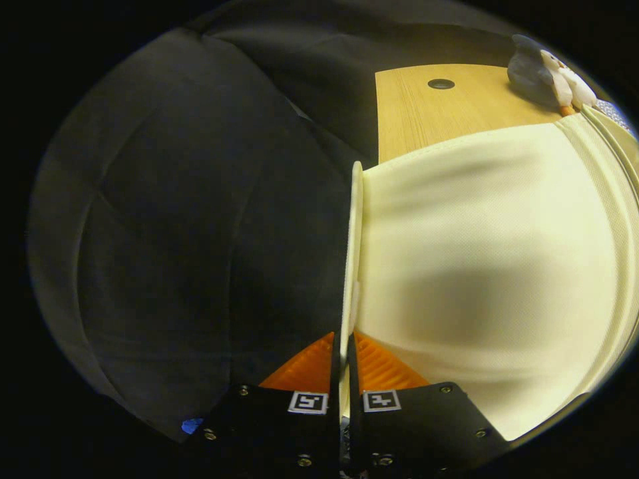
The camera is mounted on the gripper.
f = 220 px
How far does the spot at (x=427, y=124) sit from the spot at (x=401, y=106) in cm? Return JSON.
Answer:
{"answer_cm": 9.7}
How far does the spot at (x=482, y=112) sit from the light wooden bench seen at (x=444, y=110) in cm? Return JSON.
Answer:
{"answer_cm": 7.5}
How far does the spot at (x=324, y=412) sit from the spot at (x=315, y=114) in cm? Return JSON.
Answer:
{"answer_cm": 86.1}
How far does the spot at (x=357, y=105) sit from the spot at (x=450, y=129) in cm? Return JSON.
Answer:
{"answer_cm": 44.4}
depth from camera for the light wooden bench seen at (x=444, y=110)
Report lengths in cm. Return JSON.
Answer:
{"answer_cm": 29.0}
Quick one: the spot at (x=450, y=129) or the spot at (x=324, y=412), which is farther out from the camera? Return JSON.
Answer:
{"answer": "spot at (x=450, y=129)"}
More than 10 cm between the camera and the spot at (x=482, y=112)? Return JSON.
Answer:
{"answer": true}
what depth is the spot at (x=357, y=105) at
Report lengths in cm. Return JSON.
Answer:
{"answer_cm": 58.8}
